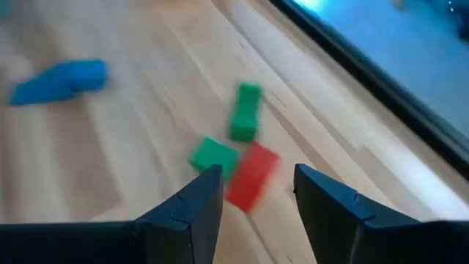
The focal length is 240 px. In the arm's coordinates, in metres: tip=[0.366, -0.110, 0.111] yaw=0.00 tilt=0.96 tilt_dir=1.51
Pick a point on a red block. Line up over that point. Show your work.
Red block: at (252, 176)
Going straight down, the gripper lands at: (239, 231)
Offset right in the image ≈ 0.011 m
Offset up in the image ≈ 0.044 m
Image right, in the arm's axes = (cos(yaw), sin(yaw)) = (cos(0.00), sin(0.00)) = (1.000, 0.000)
Image up, in the arm's axes = (-sin(yaw), cos(yaw)) = (0.000, 1.000)
Move = offset right * image right + offset up * image up = 0.011 * (1.000, 0.000) + 0.044 * (0.000, 1.000) = (0.011, 0.044) m
Target = tip + move = (0.366, -0.110) + (0.011, 0.044) = (0.377, -0.066) m
Length of the move = sqrt(0.011^2 + 0.044^2) = 0.045 m
Lined up to begin with (within 0.02 m)? 0.045 >= 0.02, so no
